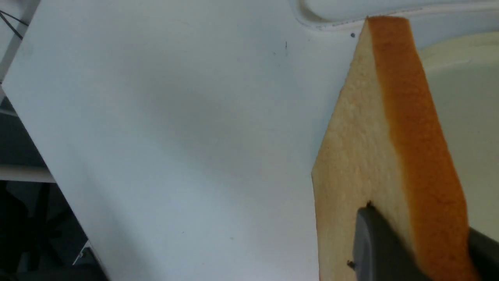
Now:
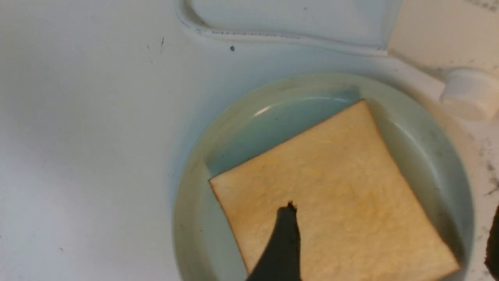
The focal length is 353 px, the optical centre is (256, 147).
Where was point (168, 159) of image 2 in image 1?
[310, 150]
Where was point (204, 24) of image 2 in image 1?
[323, 20]
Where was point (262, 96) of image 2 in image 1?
hidden
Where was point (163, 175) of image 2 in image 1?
[308, 165]
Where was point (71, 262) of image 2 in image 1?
[244, 246]
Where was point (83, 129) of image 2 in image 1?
[233, 135]
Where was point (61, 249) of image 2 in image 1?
[233, 236]
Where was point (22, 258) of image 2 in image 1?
[205, 246]
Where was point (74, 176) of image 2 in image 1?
[233, 175]
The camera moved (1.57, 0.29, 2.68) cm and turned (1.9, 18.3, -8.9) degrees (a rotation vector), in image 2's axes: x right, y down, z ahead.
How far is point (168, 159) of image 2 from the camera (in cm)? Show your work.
Same point in image 1: (310, 150)
Lens distortion: small
Without the rotation = (310, 150) rotated by (-1.9, -18.3, 8.9) degrees = (195, 161)
Shift in x = 195 - 168 = 27 px
Pixels from centre = 195 - 256 = -61 px
Depth = (focal length * move right - pixels from centre * move ahead) / shift = (353 * 1.57 - (-61) * 2.68) / 27 = (554.21 - (-163.48)) / 27 = 717.69 / 27 = 26.6 cm
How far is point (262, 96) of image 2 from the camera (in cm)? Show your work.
Same point in image 1: hidden, so can't triangulate
Depth ~ 25.8 cm
